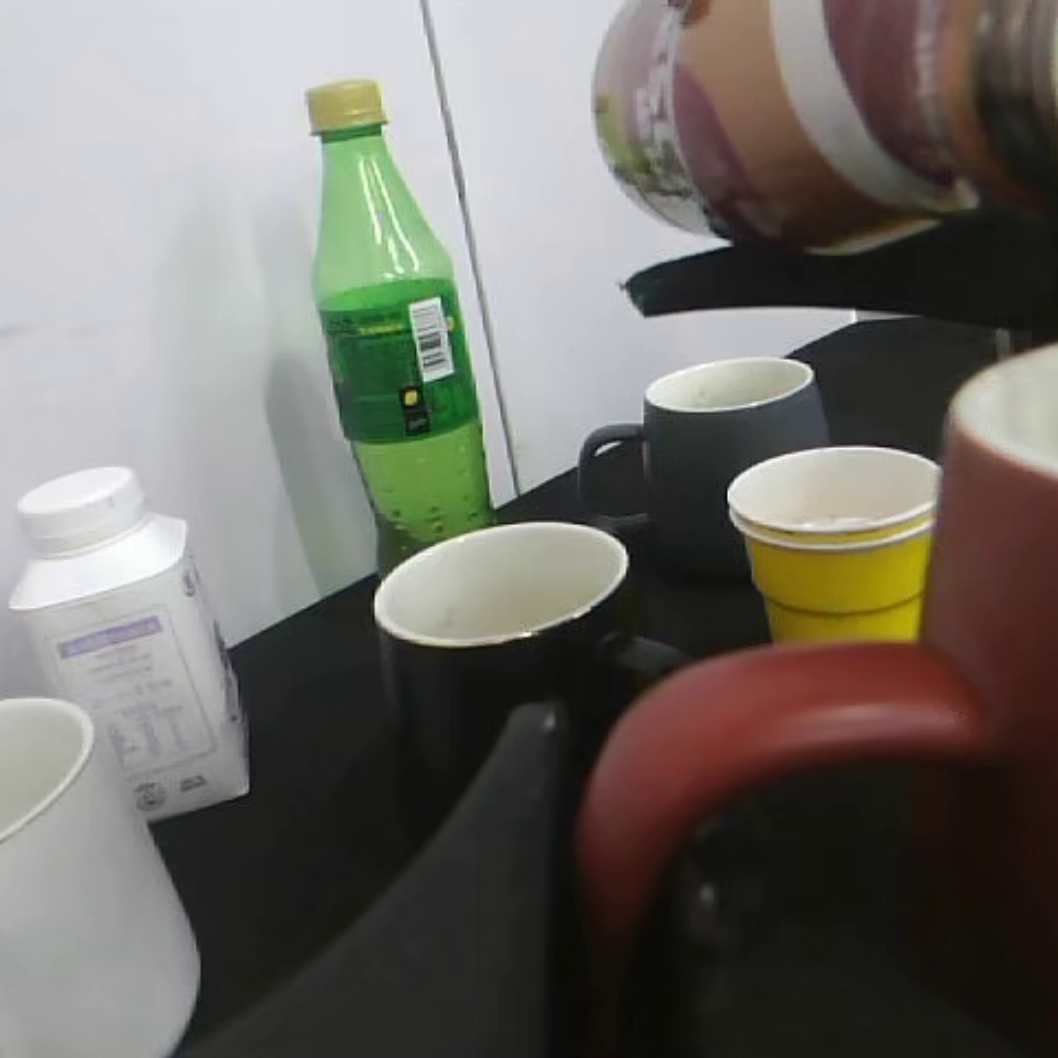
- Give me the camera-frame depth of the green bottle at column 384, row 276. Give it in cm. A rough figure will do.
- Roughly 44 centimeters
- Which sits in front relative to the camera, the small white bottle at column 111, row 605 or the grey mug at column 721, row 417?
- The small white bottle
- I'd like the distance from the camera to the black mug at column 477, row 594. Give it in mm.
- Roughly 367 millimeters
